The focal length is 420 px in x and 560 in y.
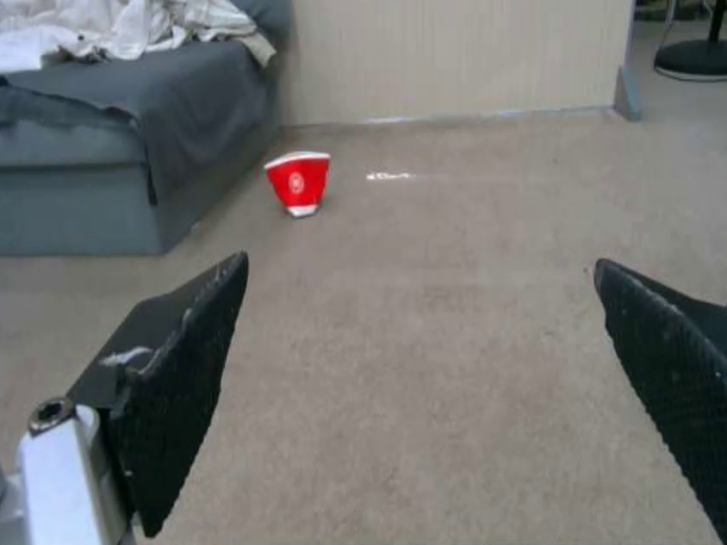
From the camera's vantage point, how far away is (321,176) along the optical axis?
1023 mm

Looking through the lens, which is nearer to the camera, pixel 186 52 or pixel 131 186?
pixel 131 186

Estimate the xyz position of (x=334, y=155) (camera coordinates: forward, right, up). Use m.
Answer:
(1.314, -0.087, 0.271)

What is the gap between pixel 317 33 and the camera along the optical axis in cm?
144.2

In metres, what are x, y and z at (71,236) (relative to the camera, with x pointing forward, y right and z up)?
(0.929, -0.634, 0.059)

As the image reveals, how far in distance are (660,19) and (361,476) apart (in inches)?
123.65

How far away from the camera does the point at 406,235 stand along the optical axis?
0.91 m

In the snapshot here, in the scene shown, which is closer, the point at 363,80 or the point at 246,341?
the point at 246,341

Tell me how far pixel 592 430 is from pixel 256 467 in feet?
1.35

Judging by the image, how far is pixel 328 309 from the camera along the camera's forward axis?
28.83 inches

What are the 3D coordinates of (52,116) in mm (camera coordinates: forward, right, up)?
(824, -598, 225)

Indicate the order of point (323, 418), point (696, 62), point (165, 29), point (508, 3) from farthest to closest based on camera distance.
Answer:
point (696, 62)
point (508, 3)
point (165, 29)
point (323, 418)

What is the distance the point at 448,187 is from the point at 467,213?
128mm

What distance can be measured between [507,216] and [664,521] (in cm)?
58.6

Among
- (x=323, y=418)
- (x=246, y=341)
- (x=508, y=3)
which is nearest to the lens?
(x=323, y=418)

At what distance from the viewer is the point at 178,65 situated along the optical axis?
95.0cm

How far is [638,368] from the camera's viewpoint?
0.10 meters

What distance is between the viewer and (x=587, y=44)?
4.436 feet

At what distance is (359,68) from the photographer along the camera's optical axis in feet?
4.82

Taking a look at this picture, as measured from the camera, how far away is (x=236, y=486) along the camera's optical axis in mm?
481

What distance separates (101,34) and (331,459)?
1039mm

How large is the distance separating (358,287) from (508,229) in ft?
1.15
